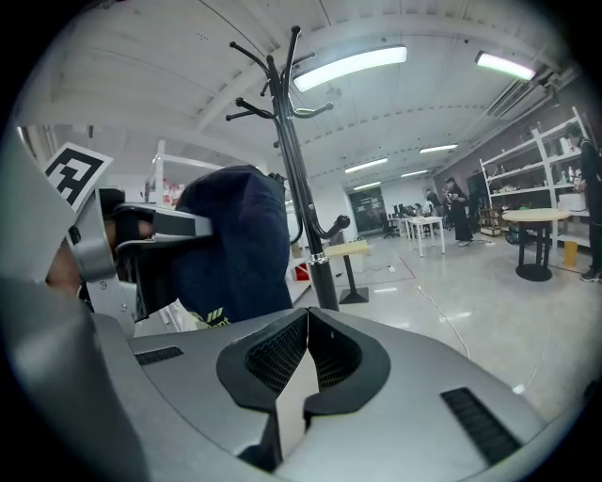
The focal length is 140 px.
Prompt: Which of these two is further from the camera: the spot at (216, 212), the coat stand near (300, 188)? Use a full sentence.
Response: Seen from the camera, of the spot at (216, 212) and the coat stand near (300, 188) the further one is the coat stand near (300, 188).

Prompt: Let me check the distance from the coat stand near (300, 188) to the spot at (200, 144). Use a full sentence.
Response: Measured point to point, the coat stand near (300, 188) and the spot at (200, 144) are 2.24 meters apart.

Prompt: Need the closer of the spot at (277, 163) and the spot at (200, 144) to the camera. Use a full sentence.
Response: Between the spot at (277, 163) and the spot at (200, 144), the one closer to the camera is the spot at (200, 144).

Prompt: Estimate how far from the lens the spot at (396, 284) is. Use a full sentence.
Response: The depth of the spot at (396, 284) is 1.80 meters.

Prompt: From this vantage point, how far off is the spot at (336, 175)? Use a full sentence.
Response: By my estimate, the spot at (336, 175) is 4.59 meters from the camera.

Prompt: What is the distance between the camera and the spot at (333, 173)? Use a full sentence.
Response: The spot at (333, 173) sits 4.51 meters from the camera.

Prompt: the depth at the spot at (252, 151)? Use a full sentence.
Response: By my estimate, the spot at (252, 151) is 2.21 meters from the camera.

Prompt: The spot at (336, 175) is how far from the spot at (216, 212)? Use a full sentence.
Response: The actual distance between the spot at (216, 212) and the spot at (336, 175) is close to 5.09 meters.

